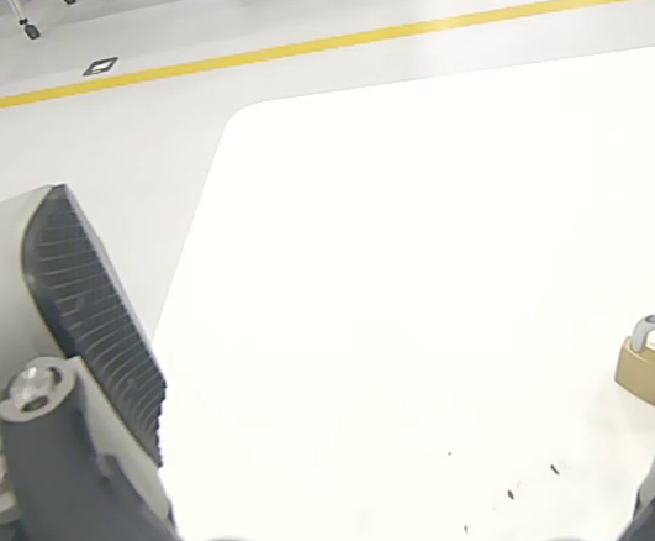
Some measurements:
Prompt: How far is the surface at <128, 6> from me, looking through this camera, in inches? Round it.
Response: 113 in.

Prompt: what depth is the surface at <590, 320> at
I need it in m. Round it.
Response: 0.31 m.

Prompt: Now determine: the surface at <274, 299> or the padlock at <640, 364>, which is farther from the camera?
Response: The surface at <274, 299>.

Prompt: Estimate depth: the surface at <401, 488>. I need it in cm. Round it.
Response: 29 cm.

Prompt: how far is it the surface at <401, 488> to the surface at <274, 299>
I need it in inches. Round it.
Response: 6 in.

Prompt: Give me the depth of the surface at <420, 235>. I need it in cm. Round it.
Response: 38 cm.

